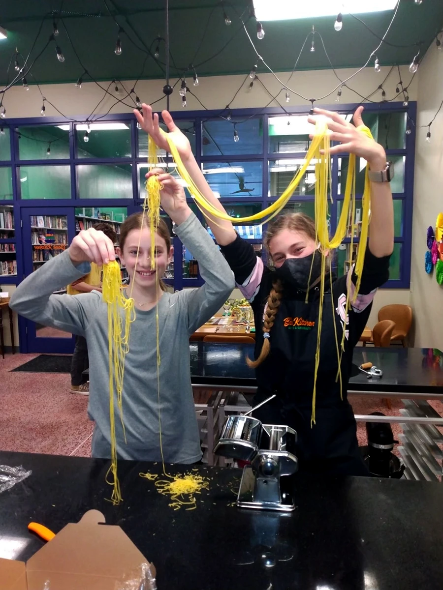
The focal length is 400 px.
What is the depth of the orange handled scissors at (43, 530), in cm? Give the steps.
Edges: (29, 523), (52, 539)
True span parallel to the image plane: about 6.4 cm
Apparent span = sqrt((52 - 29)^2 + (539 - 523)^2) = 28 px
Distance = focal length * true span / apparent span = 400 * 6.4 / 28 = 91.4 cm
